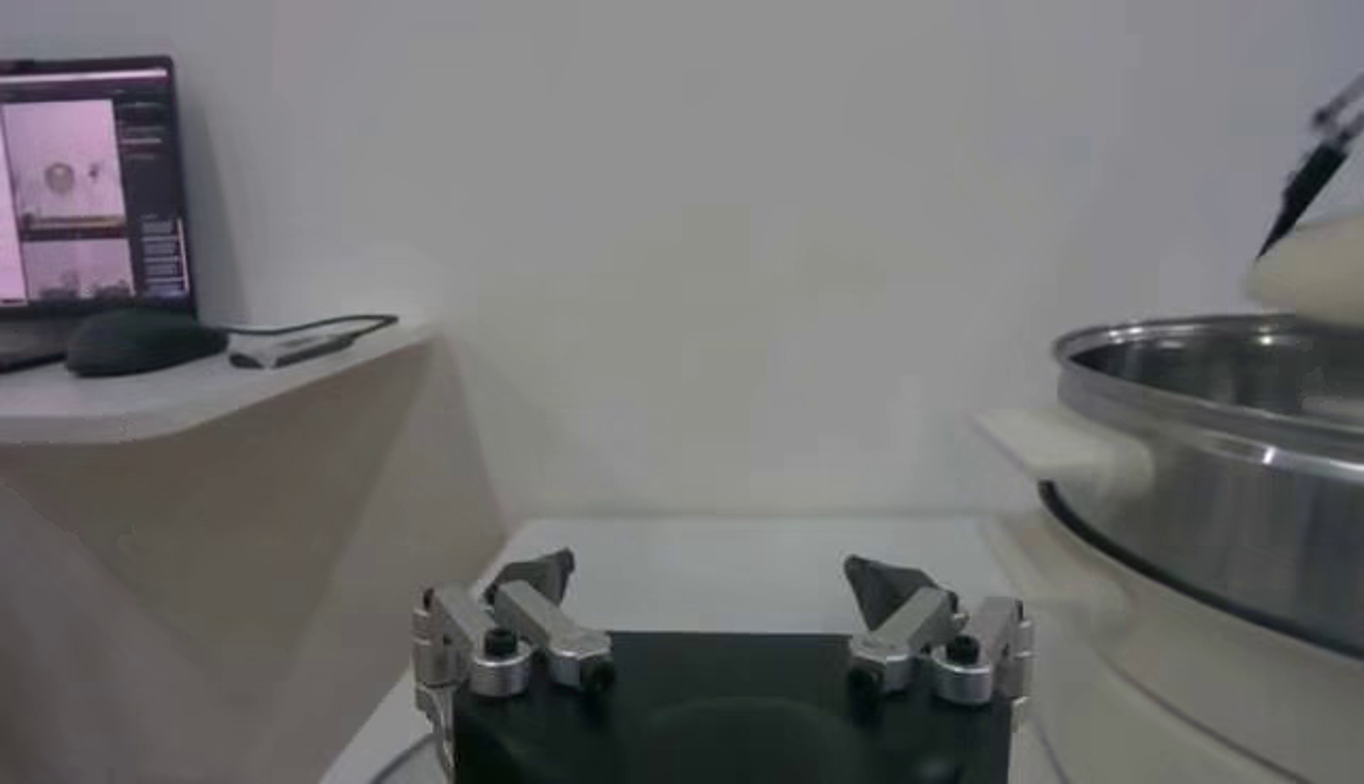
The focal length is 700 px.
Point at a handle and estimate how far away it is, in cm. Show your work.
Location: (1073, 452)
Endpoints: (977, 423), (1151, 475)
Span in the image = √((1151 - 977)² + (475 - 423)²) = 182 px
Real span ≈ 7.8 cm
Distance from the camera = focal length × real span / span in the image = 700 × 7.8 / 182 = 30.0 cm
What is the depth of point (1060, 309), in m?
0.63
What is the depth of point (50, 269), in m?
0.68
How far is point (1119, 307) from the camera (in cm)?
62.7
